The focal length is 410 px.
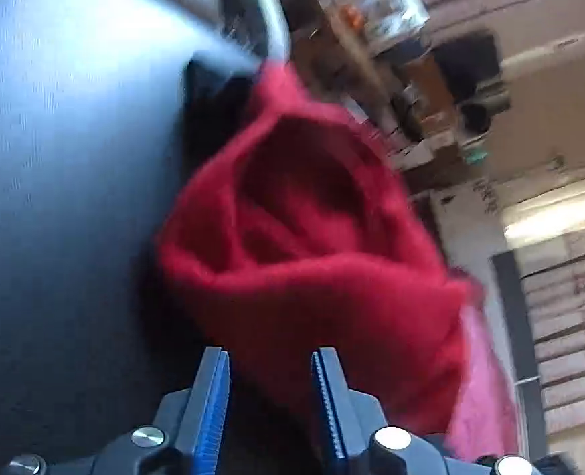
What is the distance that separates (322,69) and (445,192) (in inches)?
80.46

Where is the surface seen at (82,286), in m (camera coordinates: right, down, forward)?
(-0.107, 0.025, 0.191)

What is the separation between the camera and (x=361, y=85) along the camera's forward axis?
1293 mm

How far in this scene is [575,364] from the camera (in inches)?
101.07

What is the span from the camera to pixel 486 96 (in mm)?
2454

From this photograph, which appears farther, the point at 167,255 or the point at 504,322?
the point at 504,322

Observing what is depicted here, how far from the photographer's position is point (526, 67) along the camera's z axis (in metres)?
2.50

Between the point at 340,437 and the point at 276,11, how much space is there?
73.4 cm

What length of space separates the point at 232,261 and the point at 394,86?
162.5 centimetres

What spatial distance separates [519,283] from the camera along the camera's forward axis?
276.0 centimetres

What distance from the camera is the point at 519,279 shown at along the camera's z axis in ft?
9.07

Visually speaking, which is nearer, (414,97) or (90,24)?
(90,24)

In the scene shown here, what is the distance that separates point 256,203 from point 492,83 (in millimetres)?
2746

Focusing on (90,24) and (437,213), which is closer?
(90,24)

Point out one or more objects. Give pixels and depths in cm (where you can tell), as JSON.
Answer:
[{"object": "red sweater", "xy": [312, 251]}, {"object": "black garment", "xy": [212, 104], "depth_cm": 33.0}]

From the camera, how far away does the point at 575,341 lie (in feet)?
8.45

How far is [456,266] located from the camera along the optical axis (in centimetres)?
291.0

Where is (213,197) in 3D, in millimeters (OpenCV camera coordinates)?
(-50, -26, 259)
